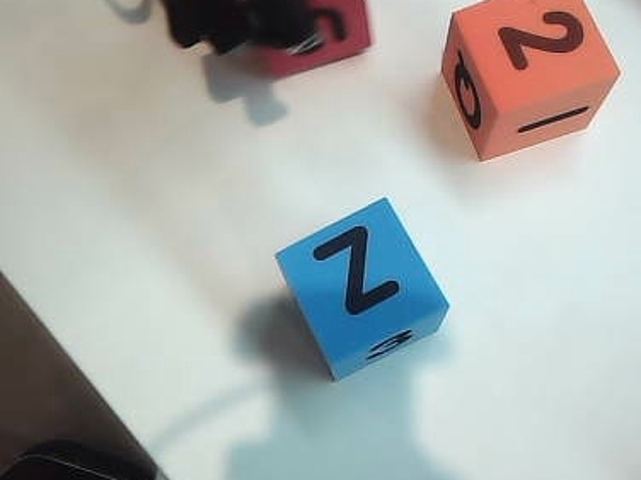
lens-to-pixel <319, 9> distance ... 13.2 inches
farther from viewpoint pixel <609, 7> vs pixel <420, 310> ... pixel <609, 7>
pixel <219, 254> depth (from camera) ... 14.0 inches
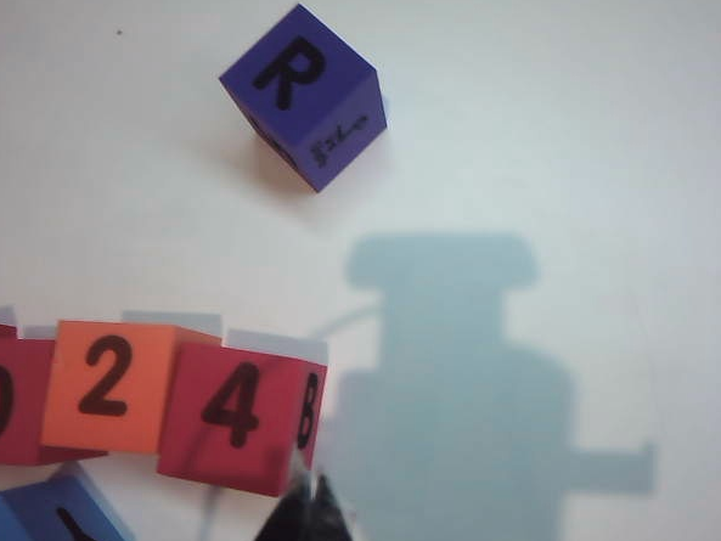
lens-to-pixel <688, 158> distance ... 10.2 inches
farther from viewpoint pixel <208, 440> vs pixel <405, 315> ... pixel <405, 315>
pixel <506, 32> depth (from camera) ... 11.3 inches
